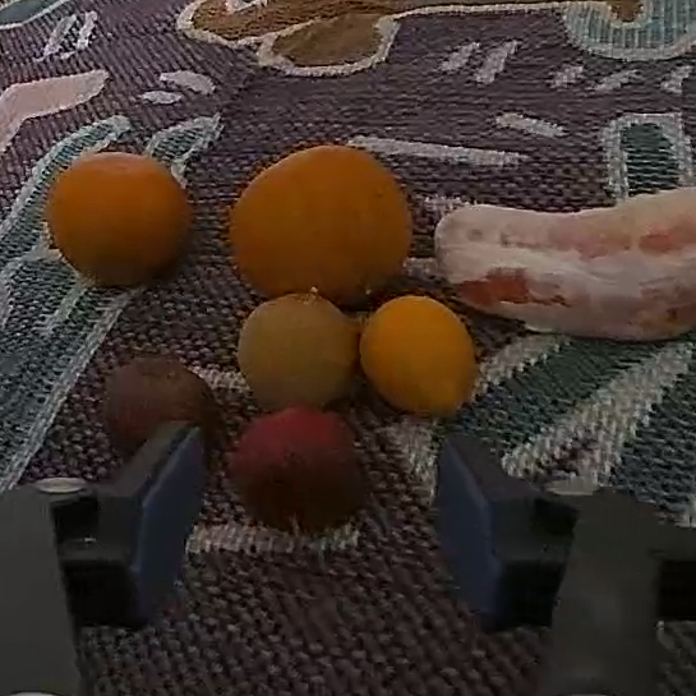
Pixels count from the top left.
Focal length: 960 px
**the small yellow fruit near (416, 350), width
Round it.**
Something like 2 cm.

